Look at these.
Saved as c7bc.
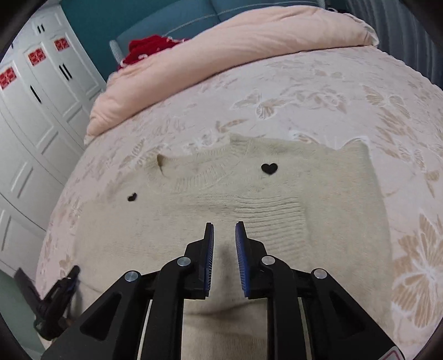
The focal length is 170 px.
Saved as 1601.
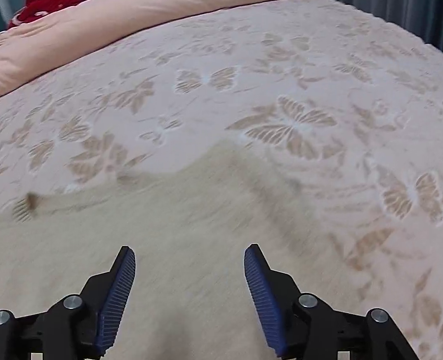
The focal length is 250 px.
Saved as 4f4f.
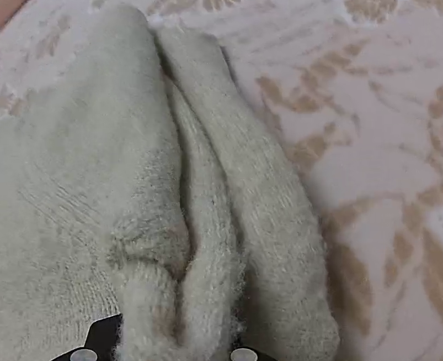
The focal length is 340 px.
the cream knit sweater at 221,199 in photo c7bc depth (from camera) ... 0.192 m
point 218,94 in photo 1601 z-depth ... 0.400 m
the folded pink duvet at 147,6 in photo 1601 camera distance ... 0.748 m
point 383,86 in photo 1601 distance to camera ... 0.388 m
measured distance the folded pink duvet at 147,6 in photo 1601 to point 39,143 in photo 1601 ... 0.674 m
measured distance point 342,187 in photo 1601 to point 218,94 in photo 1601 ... 0.247 m
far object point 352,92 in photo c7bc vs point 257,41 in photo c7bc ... point 257,41 in photo c7bc
